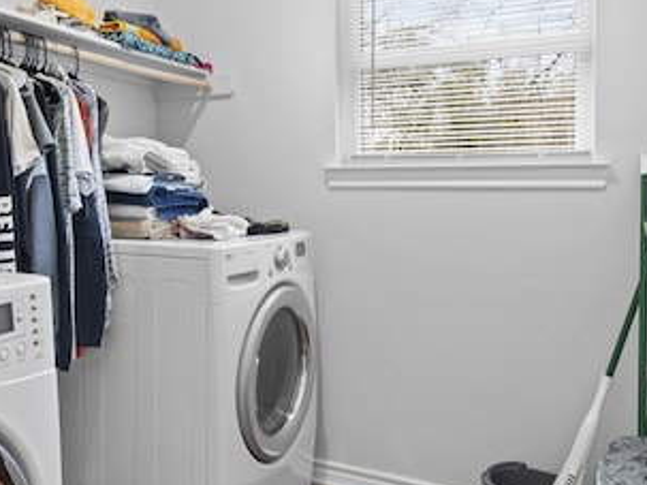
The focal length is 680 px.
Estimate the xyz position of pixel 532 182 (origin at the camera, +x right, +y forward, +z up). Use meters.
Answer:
(0.67, 2.30, 0.19)

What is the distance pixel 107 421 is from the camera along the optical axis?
6.37 feet

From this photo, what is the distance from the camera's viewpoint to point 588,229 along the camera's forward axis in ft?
7.38

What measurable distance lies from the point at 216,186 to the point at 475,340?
3.80 ft

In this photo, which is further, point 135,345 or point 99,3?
point 99,3

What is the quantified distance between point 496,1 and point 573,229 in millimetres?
819

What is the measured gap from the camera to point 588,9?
7.59 ft

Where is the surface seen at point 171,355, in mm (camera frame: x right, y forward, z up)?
(-425, 1861, -316)

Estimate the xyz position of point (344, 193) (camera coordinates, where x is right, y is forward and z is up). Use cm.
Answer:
(7, 253, 18)

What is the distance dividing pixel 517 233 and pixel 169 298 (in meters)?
1.17

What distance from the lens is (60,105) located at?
1787 mm

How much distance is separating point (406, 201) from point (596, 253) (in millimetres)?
631

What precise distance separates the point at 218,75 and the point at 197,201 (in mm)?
730

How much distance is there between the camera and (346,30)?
2596 millimetres

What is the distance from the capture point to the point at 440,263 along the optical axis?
242 centimetres

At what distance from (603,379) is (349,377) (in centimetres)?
88

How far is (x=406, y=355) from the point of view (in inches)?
97.6

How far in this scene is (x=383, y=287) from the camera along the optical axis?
2.49 metres

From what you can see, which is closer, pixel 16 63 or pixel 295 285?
pixel 16 63

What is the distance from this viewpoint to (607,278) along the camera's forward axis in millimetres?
2232

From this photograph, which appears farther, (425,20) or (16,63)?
(425,20)
